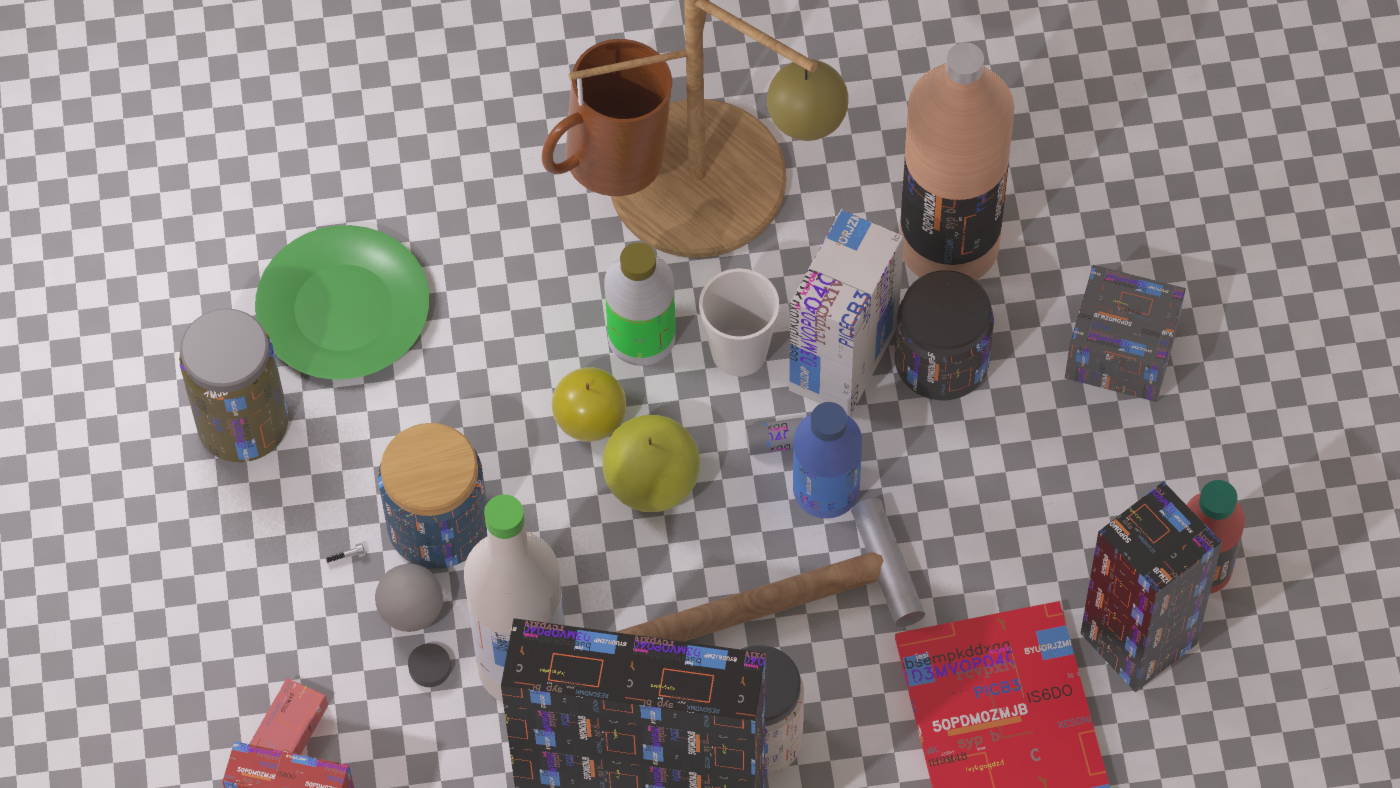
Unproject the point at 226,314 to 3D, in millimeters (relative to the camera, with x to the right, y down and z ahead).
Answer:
(-393, -66, 3498)

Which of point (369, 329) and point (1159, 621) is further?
point (369, 329)

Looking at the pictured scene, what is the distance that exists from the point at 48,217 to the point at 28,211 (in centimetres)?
1.9

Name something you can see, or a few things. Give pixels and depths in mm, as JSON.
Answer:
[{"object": "bottle", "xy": [508, 586], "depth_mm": 3308}]

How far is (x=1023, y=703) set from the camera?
3480 millimetres

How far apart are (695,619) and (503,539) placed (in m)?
0.297

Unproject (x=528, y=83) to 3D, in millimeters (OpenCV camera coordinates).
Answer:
(-153, -278, 3764)

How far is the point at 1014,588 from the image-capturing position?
139.32 inches

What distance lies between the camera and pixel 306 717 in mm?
3468

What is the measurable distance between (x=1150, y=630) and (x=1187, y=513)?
0.349ft

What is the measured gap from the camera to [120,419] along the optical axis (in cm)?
361.9

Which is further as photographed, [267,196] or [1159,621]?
[267,196]

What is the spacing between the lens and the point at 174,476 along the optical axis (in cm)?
359.4

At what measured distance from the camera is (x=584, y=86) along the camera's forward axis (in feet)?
11.823

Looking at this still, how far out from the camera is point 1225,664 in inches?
138.02

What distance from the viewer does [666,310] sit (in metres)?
3.568

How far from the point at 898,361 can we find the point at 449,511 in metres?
0.421
